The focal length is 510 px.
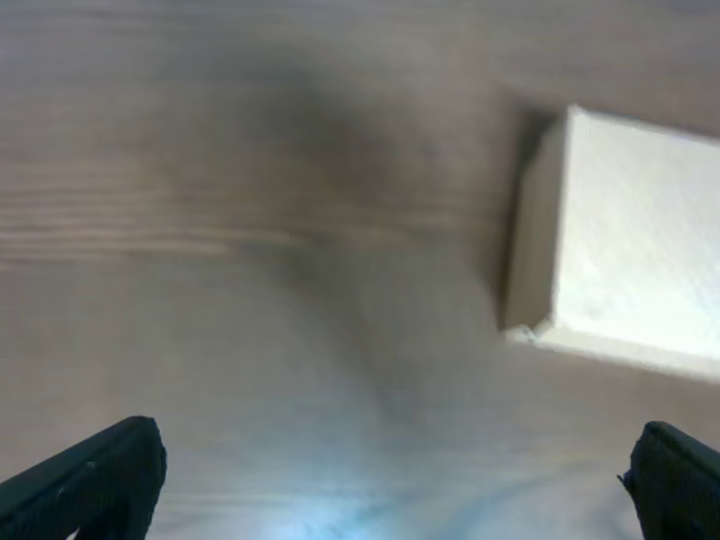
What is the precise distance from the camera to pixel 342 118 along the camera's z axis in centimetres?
41.5

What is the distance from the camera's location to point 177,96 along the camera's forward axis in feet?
1.369

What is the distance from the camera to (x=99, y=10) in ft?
1.429

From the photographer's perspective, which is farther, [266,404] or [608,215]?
[266,404]

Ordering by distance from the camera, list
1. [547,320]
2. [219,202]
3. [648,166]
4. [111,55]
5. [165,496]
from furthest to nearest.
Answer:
[111,55]
[219,202]
[165,496]
[648,166]
[547,320]

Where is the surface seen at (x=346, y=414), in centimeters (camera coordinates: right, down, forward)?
(-0.9, 10.1, 36.0)

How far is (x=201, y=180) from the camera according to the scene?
0.401m

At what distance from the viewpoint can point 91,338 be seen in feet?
1.218

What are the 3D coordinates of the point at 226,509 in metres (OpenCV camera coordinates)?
(-0.089, 0.160, 0.346)

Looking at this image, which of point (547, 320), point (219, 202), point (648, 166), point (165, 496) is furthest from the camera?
point (219, 202)

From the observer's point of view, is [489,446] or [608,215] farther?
[489,446]

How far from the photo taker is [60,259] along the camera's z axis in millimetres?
385

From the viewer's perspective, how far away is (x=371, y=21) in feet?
1.432

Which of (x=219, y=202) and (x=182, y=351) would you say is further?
(x=219, y=202)

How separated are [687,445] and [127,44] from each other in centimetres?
47.7

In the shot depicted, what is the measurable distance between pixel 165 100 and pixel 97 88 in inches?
2.15

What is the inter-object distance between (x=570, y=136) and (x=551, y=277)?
89 mm

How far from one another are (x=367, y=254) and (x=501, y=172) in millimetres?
129

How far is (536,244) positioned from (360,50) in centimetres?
23.0

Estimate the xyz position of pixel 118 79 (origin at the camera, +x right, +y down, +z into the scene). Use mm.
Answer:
(-195, -154, 421)

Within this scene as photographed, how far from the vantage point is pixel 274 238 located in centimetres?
39.0

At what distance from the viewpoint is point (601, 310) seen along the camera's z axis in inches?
10.61

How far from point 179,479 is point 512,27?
0.447 meters
